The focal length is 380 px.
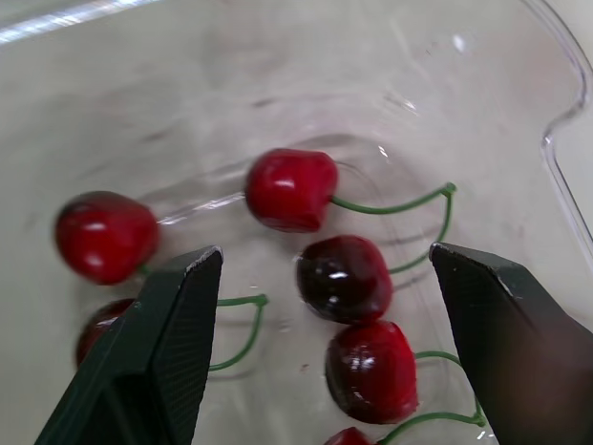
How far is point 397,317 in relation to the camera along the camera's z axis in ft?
0.448

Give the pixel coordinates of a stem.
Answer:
[408,205]

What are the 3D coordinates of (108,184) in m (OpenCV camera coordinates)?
(-0.069, -0.014, 0.137)

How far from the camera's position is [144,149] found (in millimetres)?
139

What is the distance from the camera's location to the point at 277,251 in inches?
5.45

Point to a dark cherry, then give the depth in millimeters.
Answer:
[345,278], 116 millimeters

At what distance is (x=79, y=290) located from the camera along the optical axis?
13.0 centimetres

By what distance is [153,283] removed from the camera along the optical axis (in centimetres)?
7.4

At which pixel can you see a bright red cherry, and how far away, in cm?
[291, 190], 12.3 cm

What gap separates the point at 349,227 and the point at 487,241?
0.051 m

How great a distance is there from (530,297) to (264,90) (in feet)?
0.376

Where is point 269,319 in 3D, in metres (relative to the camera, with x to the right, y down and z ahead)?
(-0.010, 0.035, 0.134)

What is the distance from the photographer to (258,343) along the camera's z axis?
0.132m

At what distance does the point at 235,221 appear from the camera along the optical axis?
14.0 centimetres

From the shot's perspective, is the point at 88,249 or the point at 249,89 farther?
the point at 249,89

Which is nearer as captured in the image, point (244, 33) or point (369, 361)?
point (369, 361)

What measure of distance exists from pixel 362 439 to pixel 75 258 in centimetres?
10.5

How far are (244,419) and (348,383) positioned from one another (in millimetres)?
41

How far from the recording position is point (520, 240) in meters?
0.139
